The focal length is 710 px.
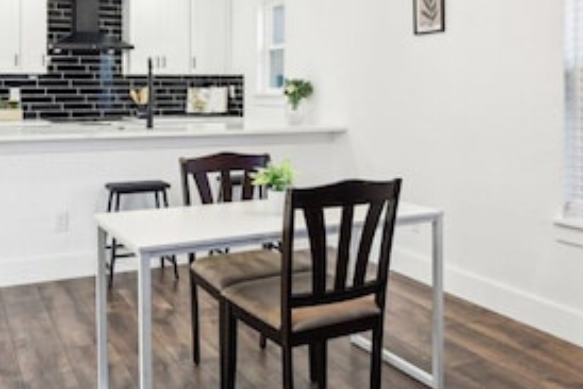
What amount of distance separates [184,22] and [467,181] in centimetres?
380

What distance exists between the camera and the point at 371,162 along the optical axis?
15.8 ft

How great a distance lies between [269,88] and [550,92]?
11.7ft

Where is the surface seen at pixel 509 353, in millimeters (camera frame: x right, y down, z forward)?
(980, 701, 3289)

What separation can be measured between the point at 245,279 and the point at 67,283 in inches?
81.5

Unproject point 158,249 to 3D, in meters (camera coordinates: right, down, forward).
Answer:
(-0.41, 0.16, 2.24)

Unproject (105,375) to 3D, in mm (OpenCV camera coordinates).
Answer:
(-703, 669, 2797)

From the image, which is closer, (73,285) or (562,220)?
(562,220)

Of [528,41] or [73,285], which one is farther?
[73,285]

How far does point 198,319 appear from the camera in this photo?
344cm

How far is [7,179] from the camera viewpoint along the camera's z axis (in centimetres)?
428

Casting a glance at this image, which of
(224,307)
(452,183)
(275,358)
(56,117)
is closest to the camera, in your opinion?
(224,307)

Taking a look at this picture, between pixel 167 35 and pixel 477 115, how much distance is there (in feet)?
12.5

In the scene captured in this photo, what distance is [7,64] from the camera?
244 inches

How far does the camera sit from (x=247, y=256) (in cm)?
298

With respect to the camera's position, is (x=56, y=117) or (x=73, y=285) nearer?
(x=73, y=285)

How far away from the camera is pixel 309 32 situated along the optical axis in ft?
17.9

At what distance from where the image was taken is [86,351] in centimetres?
333

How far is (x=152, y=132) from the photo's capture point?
15.1 feet

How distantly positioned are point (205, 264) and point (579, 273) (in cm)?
174

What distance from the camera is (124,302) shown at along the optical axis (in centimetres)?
401

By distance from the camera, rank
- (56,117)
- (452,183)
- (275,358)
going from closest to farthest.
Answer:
(275,358) < (452,183) < (56,117)

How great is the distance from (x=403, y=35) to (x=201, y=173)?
1.74 metres
